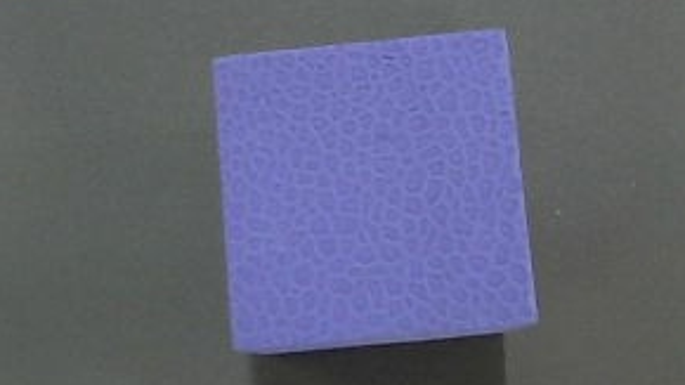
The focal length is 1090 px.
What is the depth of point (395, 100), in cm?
22.2
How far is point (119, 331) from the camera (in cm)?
28.3
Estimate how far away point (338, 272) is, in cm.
21.9
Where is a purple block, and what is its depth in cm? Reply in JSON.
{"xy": [372, 154], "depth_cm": 22.1}
